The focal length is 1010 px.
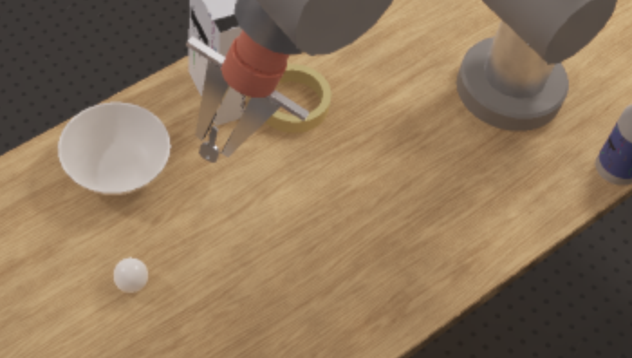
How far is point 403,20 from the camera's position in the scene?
144.8 centimetres

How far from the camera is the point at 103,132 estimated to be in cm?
126.9

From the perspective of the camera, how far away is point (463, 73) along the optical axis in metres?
1.359

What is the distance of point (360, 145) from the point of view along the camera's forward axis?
131.6 centimetres

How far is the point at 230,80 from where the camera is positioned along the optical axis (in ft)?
3.061

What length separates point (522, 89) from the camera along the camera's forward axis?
1327 mm

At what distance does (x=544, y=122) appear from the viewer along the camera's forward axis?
4.436 ft
